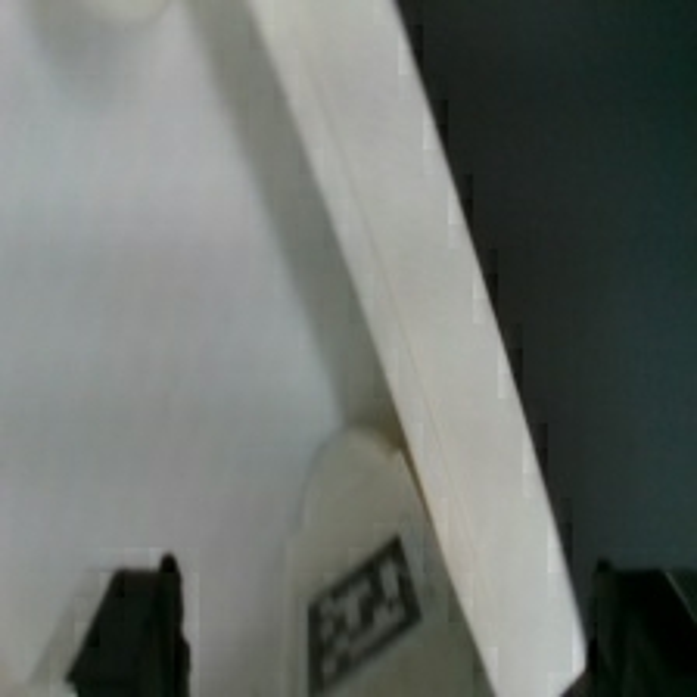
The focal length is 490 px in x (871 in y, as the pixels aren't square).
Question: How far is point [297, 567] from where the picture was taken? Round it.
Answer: Depth: 11 centimetres.

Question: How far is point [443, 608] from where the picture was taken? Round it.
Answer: Depth: 8 centimetres.

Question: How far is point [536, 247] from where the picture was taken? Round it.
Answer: Depth: 15 centimetres.

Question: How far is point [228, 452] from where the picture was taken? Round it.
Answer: Depth: 14 centimetres.

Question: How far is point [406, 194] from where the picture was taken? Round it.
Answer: Depth: 11 centimetres.

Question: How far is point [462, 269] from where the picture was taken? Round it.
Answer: Depth: 12 centimetres.

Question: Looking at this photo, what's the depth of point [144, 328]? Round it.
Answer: Looks like 14 centimetres.

